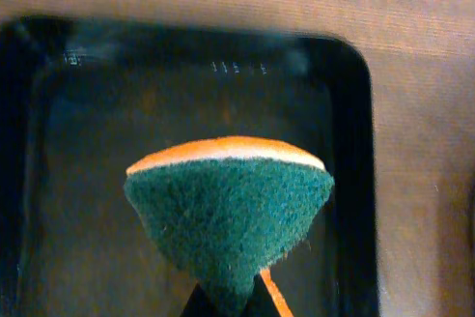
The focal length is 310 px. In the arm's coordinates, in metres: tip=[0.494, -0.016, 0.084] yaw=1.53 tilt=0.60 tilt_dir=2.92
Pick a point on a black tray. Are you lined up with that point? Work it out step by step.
Black tray: at (102, 91)
Going straight down, the gripper lands at: (231, 285)
Gap right in the picture ≈ -0.066 m
Gap up in the picture ≈ 0.091 m
Picture right, in the arm's axes = (cos(yaw), sin(yaw)) = (cos(1.53), sin(1.53)) = (0.041, 0.999)
Picture up, in the arm's axes = (-sin(yaw), cos(yaw)) = (-0.999, 0.041)
Move = gap right × picture right + gap up × picture up = -0.066 × (0.041, 0.999) + 0.091 × (-0.999, 0.041) = (-0.094, -0.062) m
Goal = tip + move = (0.494, -0.016) + (-0.094, -0.062) = (0.400, -0.078) m
Distance to move = √((-0.094)² + (-0.062)²) = 0.113 m
Lined up (within 0.02 m)? 0.113 ≥ 0.02, so no
